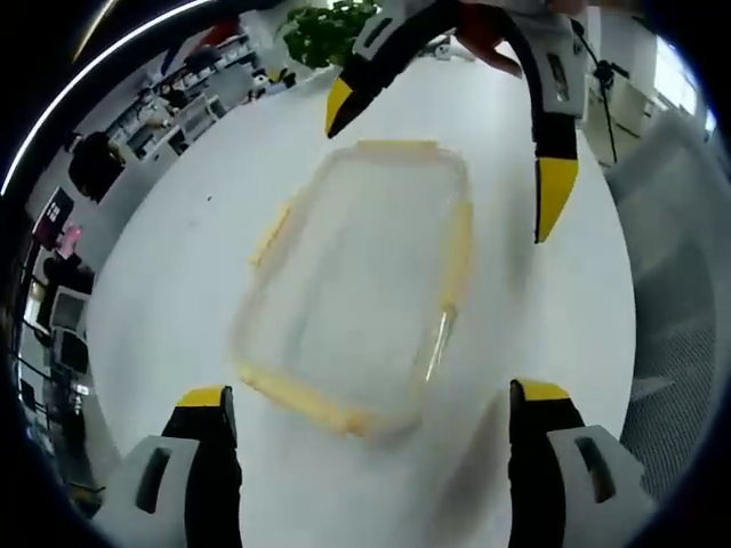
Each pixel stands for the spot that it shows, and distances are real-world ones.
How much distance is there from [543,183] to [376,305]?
5.54 inches

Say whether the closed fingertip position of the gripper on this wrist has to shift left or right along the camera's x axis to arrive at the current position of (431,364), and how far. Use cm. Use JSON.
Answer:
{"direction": "right", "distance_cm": 4.3}

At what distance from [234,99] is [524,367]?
10.240ft

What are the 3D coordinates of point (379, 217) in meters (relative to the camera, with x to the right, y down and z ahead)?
(0.007, -0.055, 0.226)

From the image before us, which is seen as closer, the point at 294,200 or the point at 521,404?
the point at 521,404

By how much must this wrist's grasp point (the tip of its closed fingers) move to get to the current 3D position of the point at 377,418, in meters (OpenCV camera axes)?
(0.006, 0.046, 0.019)

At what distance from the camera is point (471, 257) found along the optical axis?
0.610 ft

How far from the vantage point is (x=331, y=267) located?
0.690 feet

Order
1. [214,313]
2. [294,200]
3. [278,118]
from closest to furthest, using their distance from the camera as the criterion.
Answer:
[214,313] < [294,200] < [278,118]

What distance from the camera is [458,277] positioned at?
7.09 inches

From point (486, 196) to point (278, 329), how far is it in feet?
0.752

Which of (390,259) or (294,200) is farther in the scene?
(294,200)

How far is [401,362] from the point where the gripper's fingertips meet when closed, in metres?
0.043

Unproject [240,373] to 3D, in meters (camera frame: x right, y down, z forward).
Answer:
(-0.114, 0.086, 0.176)

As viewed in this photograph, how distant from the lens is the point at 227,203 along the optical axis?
31.2 centimetres

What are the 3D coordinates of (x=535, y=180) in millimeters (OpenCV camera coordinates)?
(182, -105, 211)

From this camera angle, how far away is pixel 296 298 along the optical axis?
0.203 metres

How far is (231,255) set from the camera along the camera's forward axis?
0.252 meters

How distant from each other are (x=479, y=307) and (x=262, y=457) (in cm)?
20.8

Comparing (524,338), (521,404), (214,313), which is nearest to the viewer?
(521,404)

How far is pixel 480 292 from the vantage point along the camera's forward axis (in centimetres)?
17.0

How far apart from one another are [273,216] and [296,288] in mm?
111

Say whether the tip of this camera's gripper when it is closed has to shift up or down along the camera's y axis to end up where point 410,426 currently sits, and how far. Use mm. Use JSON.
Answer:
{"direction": "down", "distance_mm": 49}

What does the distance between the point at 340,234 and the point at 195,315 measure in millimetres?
191

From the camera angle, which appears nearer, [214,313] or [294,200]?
[214,313]

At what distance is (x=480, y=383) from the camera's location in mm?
140

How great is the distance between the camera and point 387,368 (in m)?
0.159
